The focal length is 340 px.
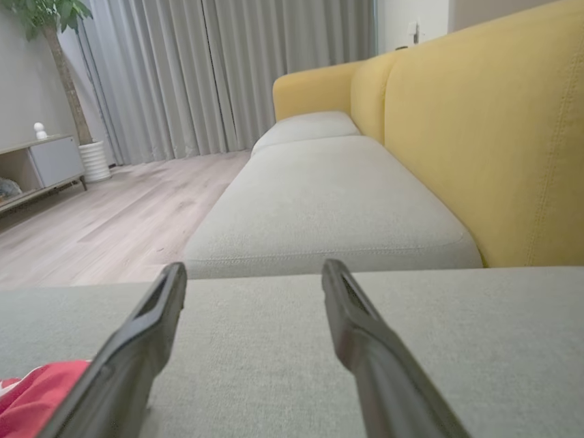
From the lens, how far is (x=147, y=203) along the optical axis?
7.374ft

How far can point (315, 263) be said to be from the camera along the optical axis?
0.605 m

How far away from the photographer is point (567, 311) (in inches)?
13.68

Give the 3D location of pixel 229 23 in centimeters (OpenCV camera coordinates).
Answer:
(-61.1, -189.3, 334.5)

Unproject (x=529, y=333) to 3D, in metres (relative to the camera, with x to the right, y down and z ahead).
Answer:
(0.213, 0.104, 0.319)

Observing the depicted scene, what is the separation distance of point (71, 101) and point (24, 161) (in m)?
0.908

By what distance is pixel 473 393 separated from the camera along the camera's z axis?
0.849 feet

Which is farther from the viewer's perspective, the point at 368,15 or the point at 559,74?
the point at 368,15

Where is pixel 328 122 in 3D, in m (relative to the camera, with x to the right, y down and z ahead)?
(0.212, -0.575, 2.114)

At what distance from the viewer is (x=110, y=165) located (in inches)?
149.99

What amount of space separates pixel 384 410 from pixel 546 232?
0.582 meters

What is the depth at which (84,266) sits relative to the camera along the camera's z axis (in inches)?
55.97

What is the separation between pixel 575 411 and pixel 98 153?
3600 millimetres

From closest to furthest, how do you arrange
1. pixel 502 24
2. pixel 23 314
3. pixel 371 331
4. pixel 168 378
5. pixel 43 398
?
1. pixel 371 331
2. pixel 43 398
3. pixel 168 378
4. pixel 23 314
5. pixel 502 24

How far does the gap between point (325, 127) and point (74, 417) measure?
6.615 ft

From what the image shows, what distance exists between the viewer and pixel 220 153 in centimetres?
376.8

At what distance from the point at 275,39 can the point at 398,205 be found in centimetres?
319.7

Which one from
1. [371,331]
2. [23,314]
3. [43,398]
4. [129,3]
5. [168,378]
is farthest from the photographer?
[129,3]

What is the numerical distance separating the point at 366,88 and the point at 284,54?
1.896 meters

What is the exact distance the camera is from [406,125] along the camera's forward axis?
1172 mm

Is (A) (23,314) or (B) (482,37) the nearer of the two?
(A) (23,314)

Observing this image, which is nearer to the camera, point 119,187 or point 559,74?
point 559,74

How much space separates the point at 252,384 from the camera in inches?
10.78
